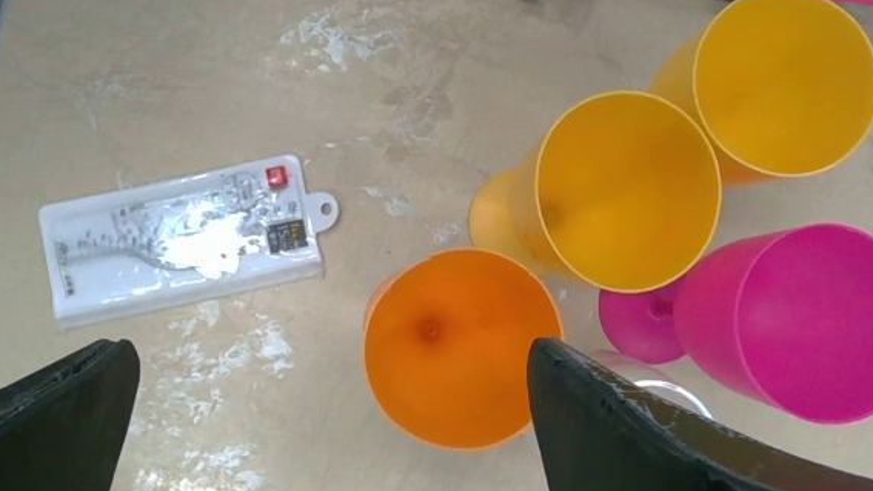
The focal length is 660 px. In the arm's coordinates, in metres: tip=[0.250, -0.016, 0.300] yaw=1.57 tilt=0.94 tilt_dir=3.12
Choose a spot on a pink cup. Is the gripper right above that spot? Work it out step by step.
Pink cup: pixel (796, 319)
Going straight down, the gripper lands at: (338, 325)
Gap right in the image ≈ 0.237 m
Gap up in the image ≈ 0.005 m
Image right, in the arm's axes = (cos(yaw), sin(yaw)) = (cos(1.57), sin(1.57)) = (0.001, 1.000)
Image up, in the arm's axes = (-sin(yaw), cos(yaw)) = (-1.000, 0.001)
Move = gap right × image right + gap up × image up = 0.237 × (0.001, 1.000) + 0.005 × (-1.000, 0.001) = (-0.005, 0.237) m
New position = tip + move = (0.250, -0.016) + (-0.005, 0.237) = (0.245, 0.221) m
Length of the move = √((-0.005)² + 0.237²) = 0.237 m
Lined up (within 0.02 m)? 0.237 ≥ 0.02, so no
